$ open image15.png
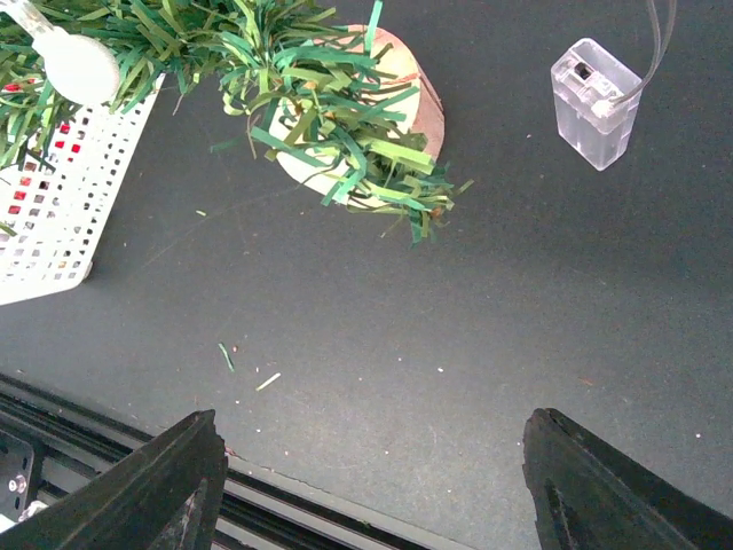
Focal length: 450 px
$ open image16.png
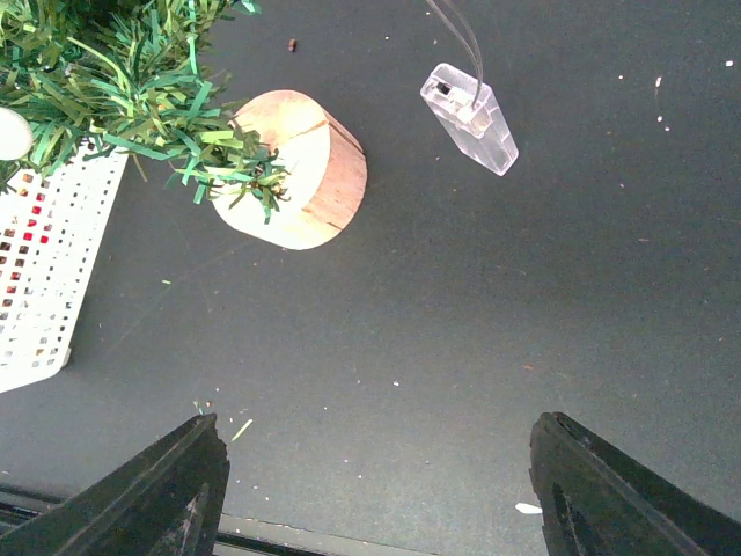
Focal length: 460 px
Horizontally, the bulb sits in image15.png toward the left.
